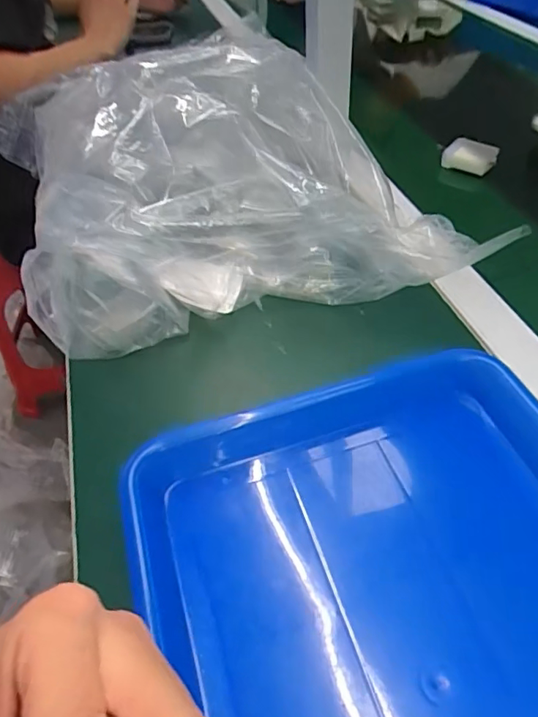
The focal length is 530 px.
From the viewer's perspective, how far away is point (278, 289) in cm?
43.6

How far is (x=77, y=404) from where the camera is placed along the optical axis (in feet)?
1.323

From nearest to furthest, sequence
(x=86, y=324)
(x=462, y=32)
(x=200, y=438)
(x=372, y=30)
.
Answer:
(x=200, y=438) < (x=86, y=324) < (x=462, y=32) < (x=372, y=30)

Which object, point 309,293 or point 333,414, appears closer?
point 333,414

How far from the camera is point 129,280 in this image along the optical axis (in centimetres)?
39.0

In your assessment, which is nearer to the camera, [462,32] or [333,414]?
[333,414]

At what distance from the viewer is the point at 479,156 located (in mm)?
547

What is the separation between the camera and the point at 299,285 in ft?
1.449

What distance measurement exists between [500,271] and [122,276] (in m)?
0.313

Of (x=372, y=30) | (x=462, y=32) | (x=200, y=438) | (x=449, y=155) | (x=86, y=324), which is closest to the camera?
(x=200, y=438)

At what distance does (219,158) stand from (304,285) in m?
0.174

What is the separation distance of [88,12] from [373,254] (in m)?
0.733

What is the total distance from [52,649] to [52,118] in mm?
688

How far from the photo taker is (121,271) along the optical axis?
1.270 feet

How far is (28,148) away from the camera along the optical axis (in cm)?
70.2

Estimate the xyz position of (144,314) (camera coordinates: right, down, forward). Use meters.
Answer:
(-0.095, -0.034, 0.411)

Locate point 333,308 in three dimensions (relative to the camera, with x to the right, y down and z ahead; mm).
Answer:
(52, -40, 425)

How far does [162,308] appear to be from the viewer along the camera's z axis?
41.2 cm

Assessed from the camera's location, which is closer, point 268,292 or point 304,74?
point 268,292

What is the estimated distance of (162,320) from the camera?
1.362ft

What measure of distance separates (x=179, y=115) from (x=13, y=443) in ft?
2.779

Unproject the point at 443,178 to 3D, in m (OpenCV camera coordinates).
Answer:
(0.194, -0.200, 0.582)

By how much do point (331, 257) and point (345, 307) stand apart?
0.041m
